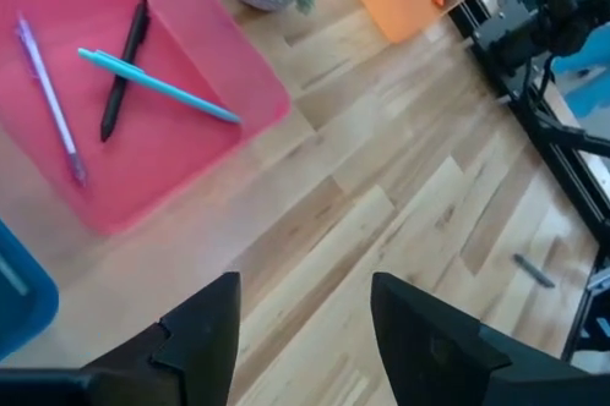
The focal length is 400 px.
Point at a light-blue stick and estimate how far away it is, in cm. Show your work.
Position in the image: (104, 60)
Endpoints: (79, 49), (239, 121)
Size in pixels = sqrt((239 - 79)^2 + (121 - 49)^2) = 175 px
True size: about 14.3 cm
Depth = focal length * true size / size in pixels = 400 * 14.3 / 175 = 32.7 cm
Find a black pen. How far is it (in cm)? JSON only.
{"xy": [140, 25], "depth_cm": 34.7}
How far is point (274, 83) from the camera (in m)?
0.330
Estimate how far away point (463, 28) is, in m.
0.624
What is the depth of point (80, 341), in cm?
27.5
